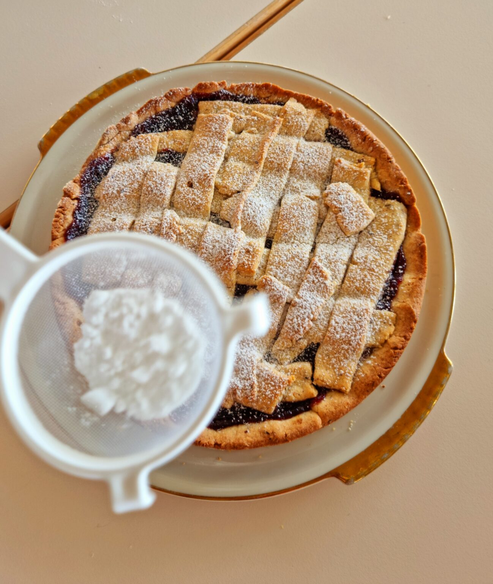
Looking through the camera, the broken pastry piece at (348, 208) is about 42.1 centimetres away.
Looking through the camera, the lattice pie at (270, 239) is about 42.4 centimetres away.
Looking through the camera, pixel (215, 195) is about 42.9 centimetres away.
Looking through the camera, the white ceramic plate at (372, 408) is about 43.5 centimetres away.
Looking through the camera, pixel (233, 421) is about 40.7 centimetres away.
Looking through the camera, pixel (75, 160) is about 46.3 centimetres away.
